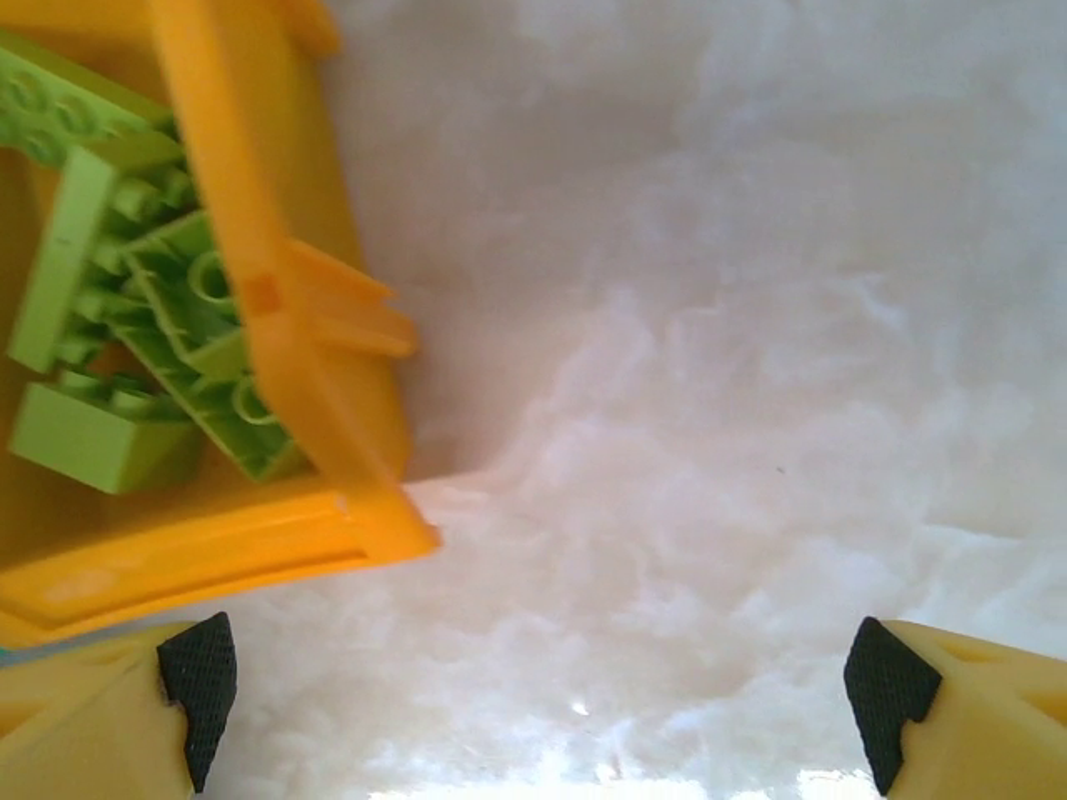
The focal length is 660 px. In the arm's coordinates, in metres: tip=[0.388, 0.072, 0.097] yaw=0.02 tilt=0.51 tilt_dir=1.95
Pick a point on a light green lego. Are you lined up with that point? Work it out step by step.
Light green lego: at (57, 104)
Where the gripper would land: (597, 543)
Error right in the image: about -0.138 m
Error up in the image: about 0.118 m
Image right, in the arm's axes = (cos(yaw), sin(yaw)) = (cos(0.02), sin(0.02)) = (1.000, 0.020)
Image up, in the arm's axes = (-sin(yaw), cos(yaw)) = (-0.020, 1.000)
Move = error right * image right + error up * image up = -0.138 * (1.000, 0.020) + 0.118 * (-0.020, 1.000) = (-0.140, 0.115) m
Goal = tip + move = (0.388, 0.072) + (-0.140, 0.115) = (0.248, 0.187) m
Length of the move = sqrt((-0.140)^2 + 0.115^2) = 0.181 m
Lined up (within 0.02 m)? 0.181 >= 0.02, so no
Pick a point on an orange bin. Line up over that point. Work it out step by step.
Orange bin: at (90, 559)
Where the gripper would land: (597, 543)
Error right in the image: about -0.114 m
Error up in the image: about 0.001 m
Image right, in the arm's axes = (cos(yaw), sin(yaw)) = (cos(0.02), sin(0.02)) = (1.000, 0.020)
Image up, in the arm's axes = (-sin(yaw), cos(yaw)) = (-0.020, 1.000)
Move = error right * image right + error up * image up = -0.114 * (1.000, 0.020) + 0.001 * (-0.020, 1.000) = (-0.114, -0.001) m
Goal = tip + move = (0.388, 0.072) + (-0.114, -0.001) = (0.274, 0.071) m
Length of the move = sqrt((-0.114)^2 + (-0.001)^2) = 0.114 m
Already lined up (within 0.02 m)? 0.114 >= 0.02, so no
